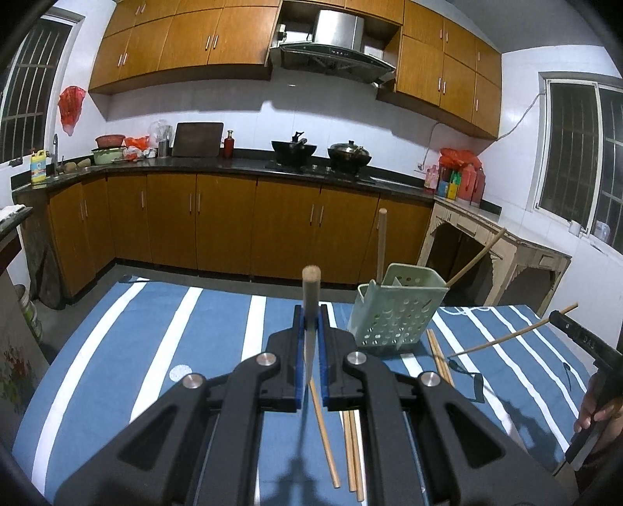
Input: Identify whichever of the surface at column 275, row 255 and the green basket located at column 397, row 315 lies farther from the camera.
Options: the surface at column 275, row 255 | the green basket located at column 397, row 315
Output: the surface at column 275, row 255
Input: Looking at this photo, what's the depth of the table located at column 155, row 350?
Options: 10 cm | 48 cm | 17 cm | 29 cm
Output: 29 cm
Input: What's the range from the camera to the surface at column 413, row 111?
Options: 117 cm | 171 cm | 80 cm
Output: 171 cm
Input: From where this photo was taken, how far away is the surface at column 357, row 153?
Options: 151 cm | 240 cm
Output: 151 cm
